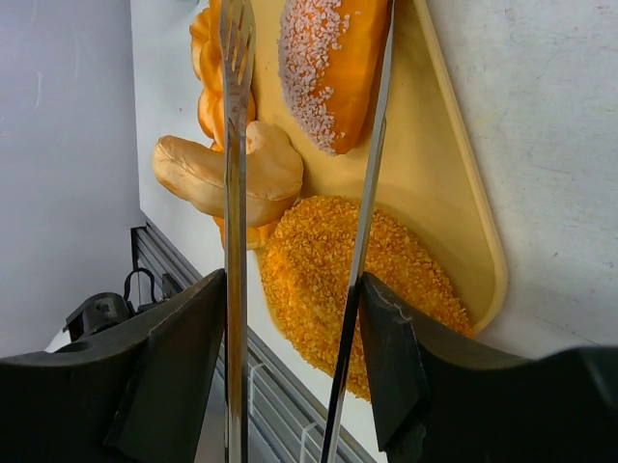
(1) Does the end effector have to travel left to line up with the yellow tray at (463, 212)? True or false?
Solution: False.
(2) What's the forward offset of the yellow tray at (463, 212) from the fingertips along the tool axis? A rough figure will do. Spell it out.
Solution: Five centimetres.
